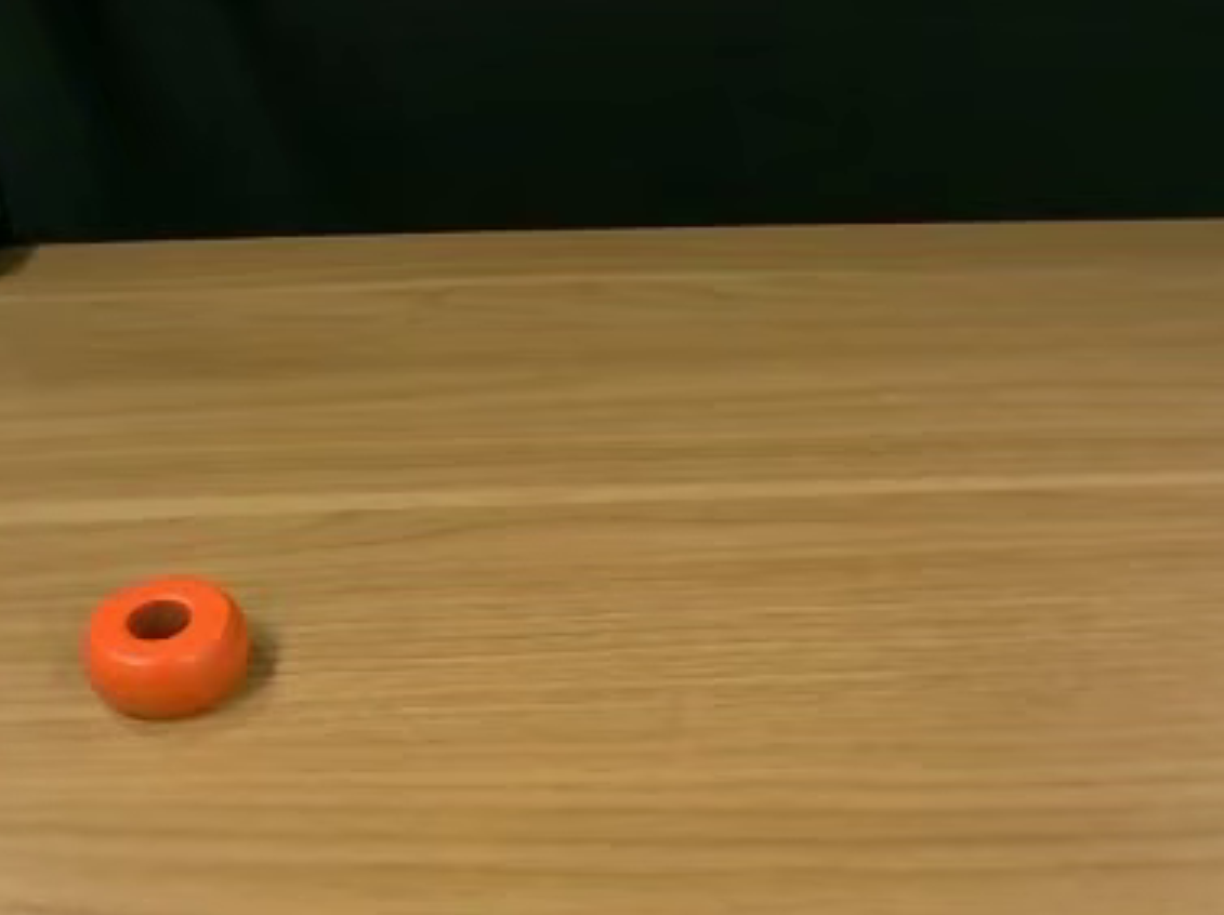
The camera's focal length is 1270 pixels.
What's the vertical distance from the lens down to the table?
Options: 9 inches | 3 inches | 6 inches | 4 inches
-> 9 inches
